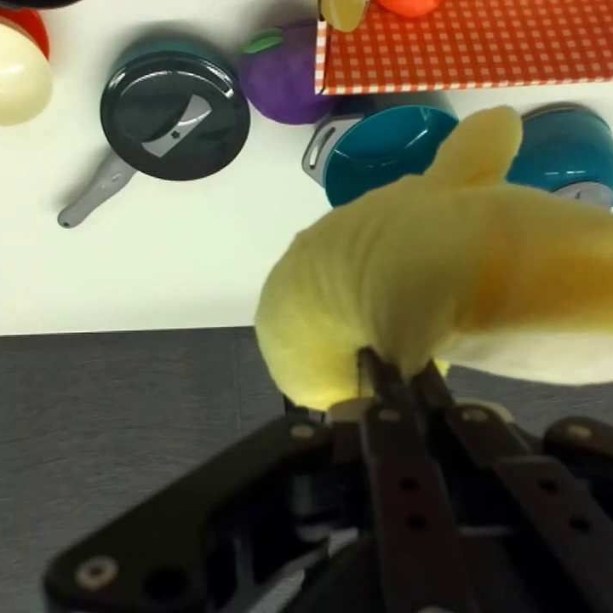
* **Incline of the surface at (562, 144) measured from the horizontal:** 73 degrees
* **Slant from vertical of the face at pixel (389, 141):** 85 degrees
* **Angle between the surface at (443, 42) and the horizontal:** 77 degrees
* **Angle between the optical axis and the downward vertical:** 51 degrees
